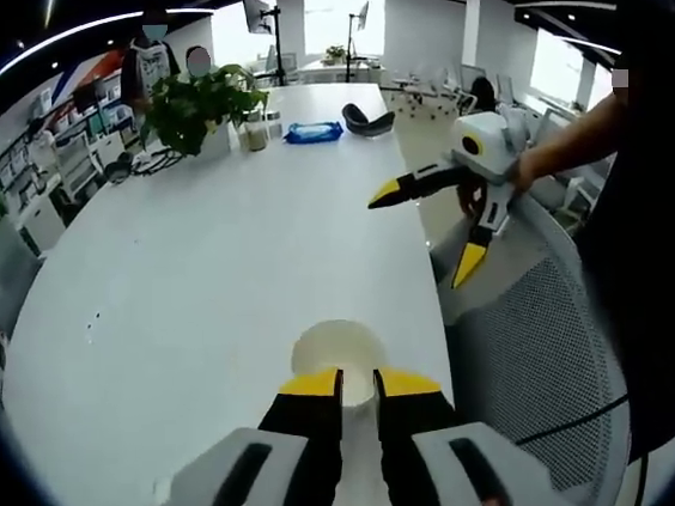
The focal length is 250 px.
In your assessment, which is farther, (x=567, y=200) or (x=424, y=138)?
(x=424, y=138)

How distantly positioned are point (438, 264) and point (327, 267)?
173mm

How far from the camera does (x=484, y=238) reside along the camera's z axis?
220 millimetres

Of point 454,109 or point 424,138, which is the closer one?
point 424,138

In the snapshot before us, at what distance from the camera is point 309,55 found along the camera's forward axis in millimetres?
3985

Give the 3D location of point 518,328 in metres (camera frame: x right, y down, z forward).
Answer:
(0.215, 0.092, 0.236)

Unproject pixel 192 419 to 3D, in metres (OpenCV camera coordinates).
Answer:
(-0.179, 0.199, 0.218)

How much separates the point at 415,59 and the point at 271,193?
521.5 cm

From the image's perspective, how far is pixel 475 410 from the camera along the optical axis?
22.8cm

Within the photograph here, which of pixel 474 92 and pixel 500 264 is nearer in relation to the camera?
pixel 500 264

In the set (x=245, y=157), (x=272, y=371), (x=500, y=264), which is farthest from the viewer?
(x=245, y=157)

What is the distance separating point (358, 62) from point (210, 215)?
3.353m

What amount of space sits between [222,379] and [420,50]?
561.2 cm

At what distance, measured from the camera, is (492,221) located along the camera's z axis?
222mm

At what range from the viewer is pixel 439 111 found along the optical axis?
143.25 inches

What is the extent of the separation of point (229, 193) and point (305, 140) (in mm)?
290

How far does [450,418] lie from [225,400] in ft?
0.904

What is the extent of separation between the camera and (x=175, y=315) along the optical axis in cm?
31.9

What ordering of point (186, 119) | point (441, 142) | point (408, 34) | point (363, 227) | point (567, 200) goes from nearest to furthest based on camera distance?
point (363, 227) → point (186, 119) → point (567, 200) → point (441, 142) → point (408, 34)

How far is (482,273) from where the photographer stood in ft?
1.044

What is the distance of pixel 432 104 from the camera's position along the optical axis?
375.6cm

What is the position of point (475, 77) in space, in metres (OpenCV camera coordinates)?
(1.452, -1.907, 1.929)

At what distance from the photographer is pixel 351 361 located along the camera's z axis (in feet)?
0.616
